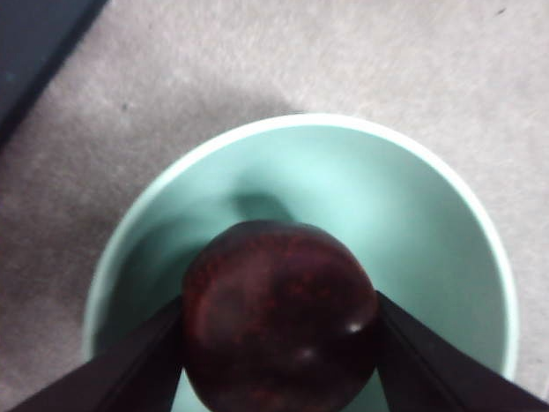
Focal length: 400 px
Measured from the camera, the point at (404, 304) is 0.156 m away.
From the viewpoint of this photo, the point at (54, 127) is 0.157 m away.
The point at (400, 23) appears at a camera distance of 0.185 m.
